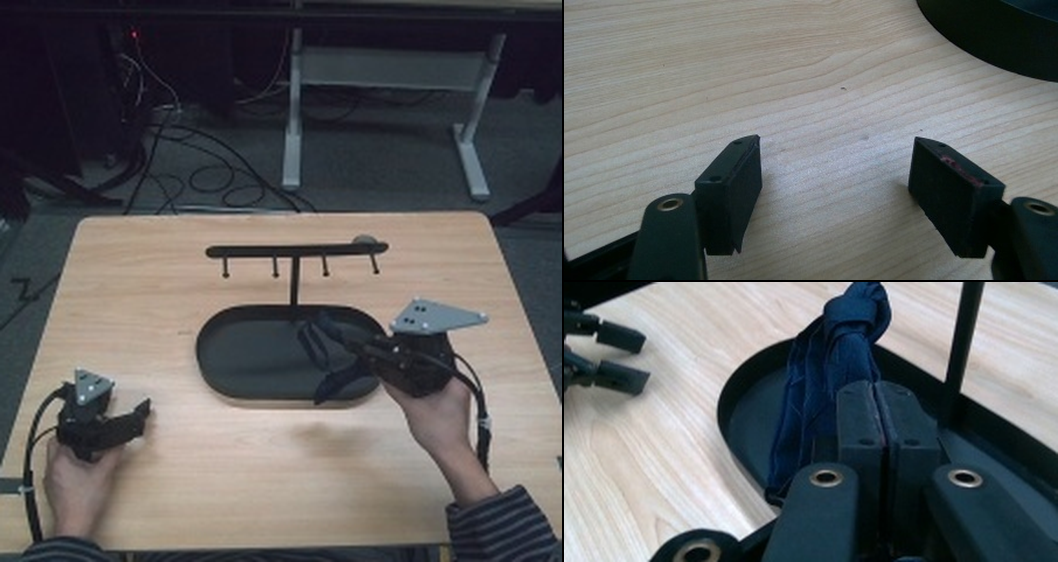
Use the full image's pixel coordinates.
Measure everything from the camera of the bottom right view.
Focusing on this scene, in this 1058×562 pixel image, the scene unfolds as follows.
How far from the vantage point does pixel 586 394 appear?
14.87 inches

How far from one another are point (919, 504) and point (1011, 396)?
0.282 meters

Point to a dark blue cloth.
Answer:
(846, 356)

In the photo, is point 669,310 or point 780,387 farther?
point 669,310

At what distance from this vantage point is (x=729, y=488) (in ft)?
0.958

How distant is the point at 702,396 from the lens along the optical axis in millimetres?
361

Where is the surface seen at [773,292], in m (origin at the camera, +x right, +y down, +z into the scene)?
(-0.044, -0.155, 0.471)

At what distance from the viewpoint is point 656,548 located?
0.267 meters

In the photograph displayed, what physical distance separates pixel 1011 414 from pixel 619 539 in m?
0.298

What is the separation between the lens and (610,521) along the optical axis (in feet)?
0.935

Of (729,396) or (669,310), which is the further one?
(669,310)

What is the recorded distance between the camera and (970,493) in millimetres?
67

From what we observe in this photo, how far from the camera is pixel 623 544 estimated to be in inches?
10.68

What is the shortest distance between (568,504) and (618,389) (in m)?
0.102

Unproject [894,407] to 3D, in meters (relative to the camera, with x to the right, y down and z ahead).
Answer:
(0.020, -0.003, 0.093)

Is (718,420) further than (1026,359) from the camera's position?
No

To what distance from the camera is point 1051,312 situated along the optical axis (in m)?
0.390

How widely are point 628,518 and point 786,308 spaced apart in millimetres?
269
